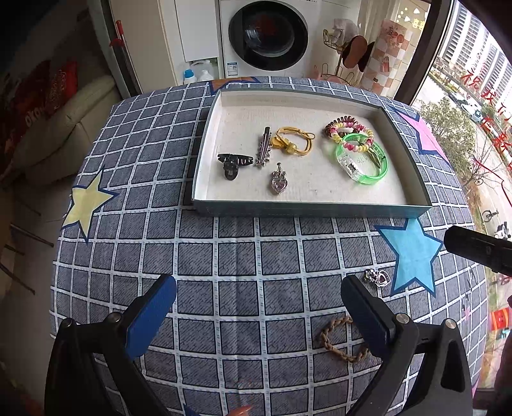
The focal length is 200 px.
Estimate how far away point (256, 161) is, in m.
0.238
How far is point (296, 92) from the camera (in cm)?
26.8
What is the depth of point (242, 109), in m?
0.288
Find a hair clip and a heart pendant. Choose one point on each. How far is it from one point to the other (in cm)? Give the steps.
Hair clip: pixel (232, 162), depth ≈ 21.8 cm
Heart pendant: pixel (280, 182), depth ≈ 22.0 cm
Difference in the image plane ≈ 6.0 cm
Depth difference = 22.0 − 21.8 = 0.2 cm
Straight-line distance = √(difference in the image plane² + depth difference²) = √(6.0² + 0.2²) = 6.0 cm
